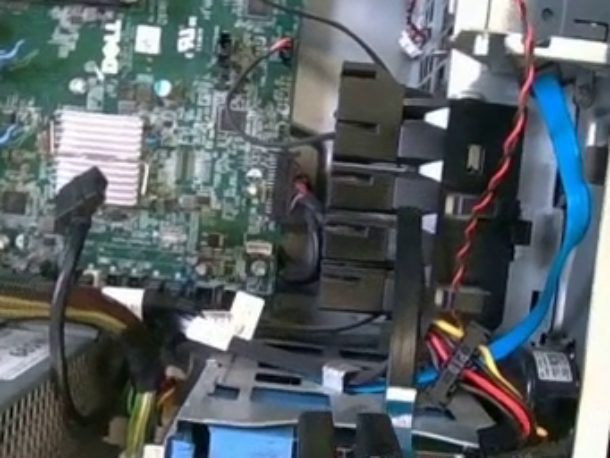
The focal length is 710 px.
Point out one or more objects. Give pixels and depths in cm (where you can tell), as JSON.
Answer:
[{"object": "disk", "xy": [256, 432], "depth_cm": 22.7}, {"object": "blue cable", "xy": [573, 197]}]

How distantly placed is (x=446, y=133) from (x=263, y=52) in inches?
4.81

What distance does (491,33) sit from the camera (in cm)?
21.5

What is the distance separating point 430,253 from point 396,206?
23mm

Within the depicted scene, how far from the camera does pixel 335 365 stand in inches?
11.26

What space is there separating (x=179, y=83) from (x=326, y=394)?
177 mm

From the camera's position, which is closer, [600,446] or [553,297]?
[600,446]

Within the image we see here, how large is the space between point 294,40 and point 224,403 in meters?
0.19

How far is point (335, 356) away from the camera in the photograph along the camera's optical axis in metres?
0.30

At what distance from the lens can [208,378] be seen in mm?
273

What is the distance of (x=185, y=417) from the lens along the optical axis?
8.91 inches

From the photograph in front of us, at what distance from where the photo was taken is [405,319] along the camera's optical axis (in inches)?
7.63

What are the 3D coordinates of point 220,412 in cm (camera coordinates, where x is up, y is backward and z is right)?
(-6.1, -23.4, -2.8)

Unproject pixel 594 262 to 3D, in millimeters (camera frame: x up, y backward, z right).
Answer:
(-10, -210, 86)

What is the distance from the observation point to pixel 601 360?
0.688 feet

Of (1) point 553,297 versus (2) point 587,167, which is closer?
(2) point 587,167

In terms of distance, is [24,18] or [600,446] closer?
[600,446]

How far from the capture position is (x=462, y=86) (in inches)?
10.92
